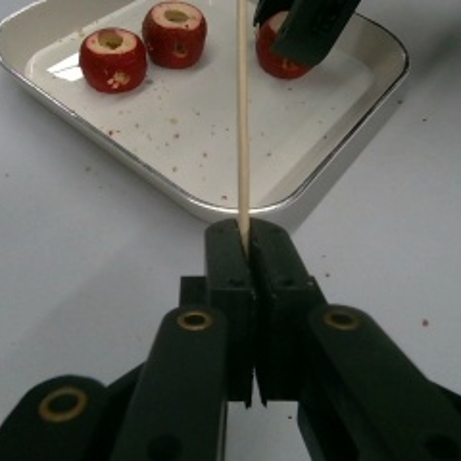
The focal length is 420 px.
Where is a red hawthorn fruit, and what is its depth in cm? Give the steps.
Location: (112, 50)
Opposite edges: (79, 61), (146, 61)
Size in the image = 146 - 79 = 67 px
Actual size ~ 2.8 cm
Depth = focal length * actual size / size in the image = 420 * 2.8 / 67 = 17.6 cm
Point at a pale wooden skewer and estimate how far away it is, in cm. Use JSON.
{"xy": [244, 223], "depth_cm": 9.5}
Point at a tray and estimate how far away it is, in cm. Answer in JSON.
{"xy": [162, 125], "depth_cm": 17.7}
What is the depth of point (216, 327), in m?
0.068
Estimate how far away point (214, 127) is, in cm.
18.0
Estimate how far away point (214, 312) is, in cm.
7.2
